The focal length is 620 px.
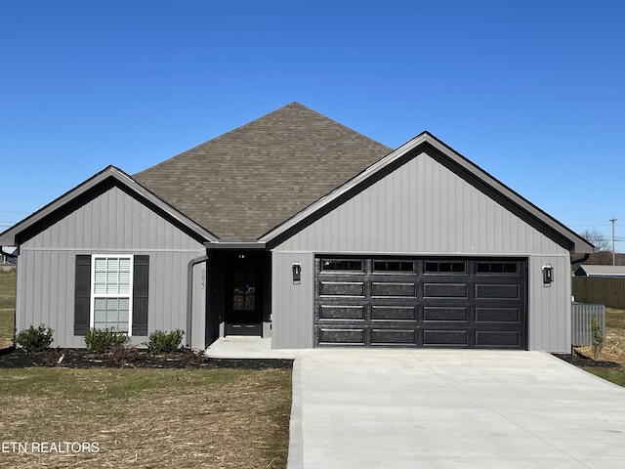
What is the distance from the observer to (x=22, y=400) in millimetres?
9438

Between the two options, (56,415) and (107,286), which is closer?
(56,415)

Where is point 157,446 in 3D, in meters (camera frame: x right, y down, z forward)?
(-1.76, 2.40, 7.07)

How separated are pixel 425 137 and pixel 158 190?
27.1 ft

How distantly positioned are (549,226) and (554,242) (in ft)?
1.54

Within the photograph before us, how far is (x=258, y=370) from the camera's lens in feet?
40.4

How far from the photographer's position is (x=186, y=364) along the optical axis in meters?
13.0

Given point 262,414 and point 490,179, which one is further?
point 490,179

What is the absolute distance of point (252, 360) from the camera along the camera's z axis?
44.9ft

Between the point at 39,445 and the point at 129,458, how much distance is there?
1.28 metres

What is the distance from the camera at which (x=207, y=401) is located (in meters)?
9.50

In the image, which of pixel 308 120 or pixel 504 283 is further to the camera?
pixel 308 120

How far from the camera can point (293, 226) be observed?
15.0 m

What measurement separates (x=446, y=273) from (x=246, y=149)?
8.75m

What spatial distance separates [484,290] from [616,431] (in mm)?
7619

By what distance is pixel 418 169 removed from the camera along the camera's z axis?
15.4 m

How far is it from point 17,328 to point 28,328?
35cm

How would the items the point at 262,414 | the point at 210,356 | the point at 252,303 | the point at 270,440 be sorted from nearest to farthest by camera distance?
the point at 270,440 < the point at 262,414 < the point at 210,356 < the point at 252,303

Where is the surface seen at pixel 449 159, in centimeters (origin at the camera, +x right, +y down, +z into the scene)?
(337, -184, 1527)

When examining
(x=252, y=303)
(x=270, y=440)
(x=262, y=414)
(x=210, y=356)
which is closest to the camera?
(x=270, y=440)

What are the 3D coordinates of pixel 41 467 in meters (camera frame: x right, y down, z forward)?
(-2.75, 2.37, 6.31)

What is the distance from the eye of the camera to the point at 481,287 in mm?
15406

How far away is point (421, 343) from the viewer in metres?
15.4
